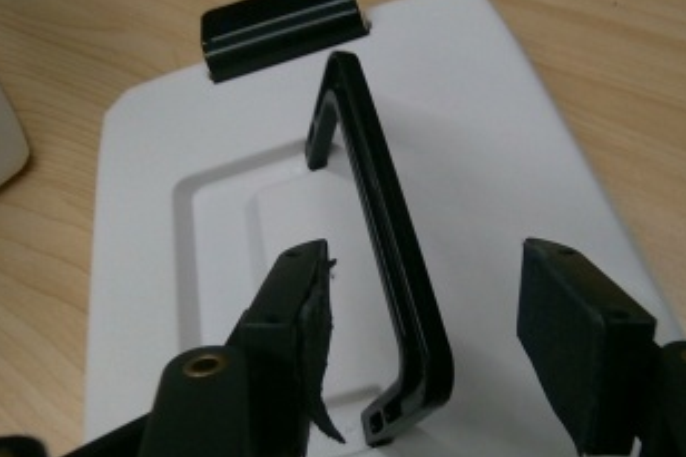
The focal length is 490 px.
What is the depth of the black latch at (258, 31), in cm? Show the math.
Actual span ≈ 6.5 cm
Endpoints: (204, 49), (356, 1)
Apparent span = √((356 - 204)² + (49 - 1)²) = 159 px
Distance = focal length × actual span / apparent span = 490 × 6.5 / 159 = 20.0 cm
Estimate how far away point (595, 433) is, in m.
0.073
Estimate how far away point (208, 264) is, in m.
0.170
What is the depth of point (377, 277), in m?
0.155
